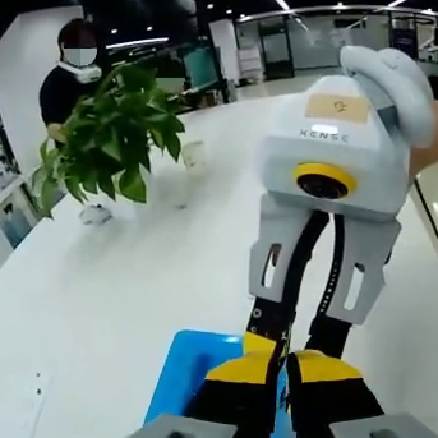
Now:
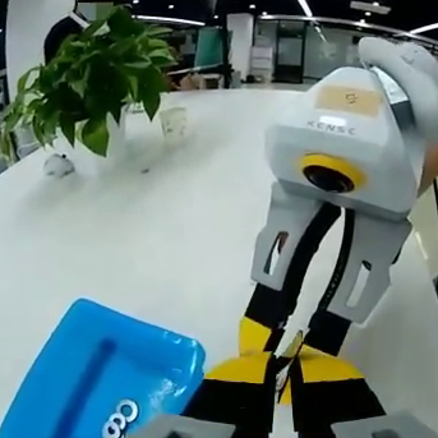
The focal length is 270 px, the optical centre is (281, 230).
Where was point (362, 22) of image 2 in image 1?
[339, 5]
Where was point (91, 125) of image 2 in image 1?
[127, 179]
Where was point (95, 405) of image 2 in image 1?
hidden
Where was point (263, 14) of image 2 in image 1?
[241, 17]
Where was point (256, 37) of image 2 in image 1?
[239, 40]
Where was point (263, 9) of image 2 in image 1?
[240, 12]
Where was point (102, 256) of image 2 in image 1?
[173, 291]
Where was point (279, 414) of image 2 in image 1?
hidden
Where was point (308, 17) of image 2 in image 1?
[286, 10]
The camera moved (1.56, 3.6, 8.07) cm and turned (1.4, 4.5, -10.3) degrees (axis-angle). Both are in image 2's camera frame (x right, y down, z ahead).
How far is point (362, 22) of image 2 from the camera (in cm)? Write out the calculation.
Same point in image 1: (339, 5)
Lens distortion: too large to triangulate
Depth by eye ≈ 444.8 cm
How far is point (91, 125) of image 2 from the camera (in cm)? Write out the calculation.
Same point in image 1: (127, 179)
Lens distortion: too large to triangulate
Depth by eye ≈ 35.9 cm
